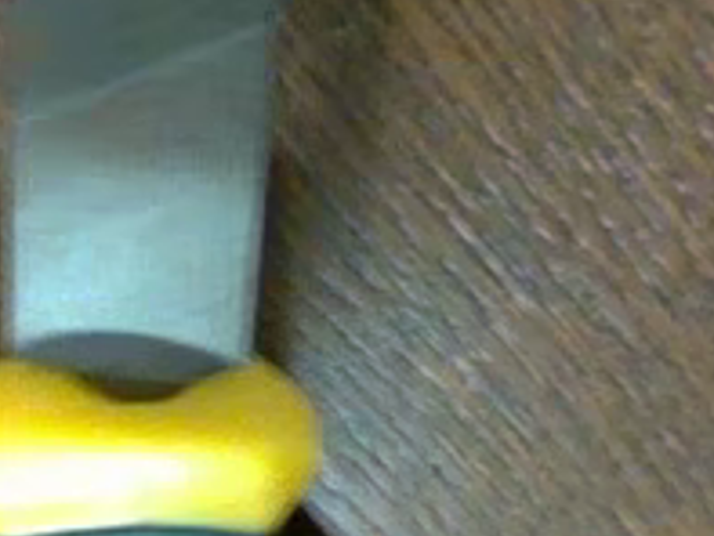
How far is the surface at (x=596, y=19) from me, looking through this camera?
The surface at (x=596, y=19) sits about 8.7 centimeters away.
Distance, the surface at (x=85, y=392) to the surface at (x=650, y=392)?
They're about 4.9 centimeters apart.
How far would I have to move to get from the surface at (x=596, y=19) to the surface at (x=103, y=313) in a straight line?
It comes to 4.0 centimeters.
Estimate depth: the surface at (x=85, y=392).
It's about 8.1 centimeters away.
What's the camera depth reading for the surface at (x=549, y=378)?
Close to 10.2 centimeters.
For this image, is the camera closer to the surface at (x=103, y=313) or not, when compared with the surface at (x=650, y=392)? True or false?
true
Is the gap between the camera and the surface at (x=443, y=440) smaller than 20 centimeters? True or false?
true
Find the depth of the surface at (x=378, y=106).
Roughly 8.6 centimeters.
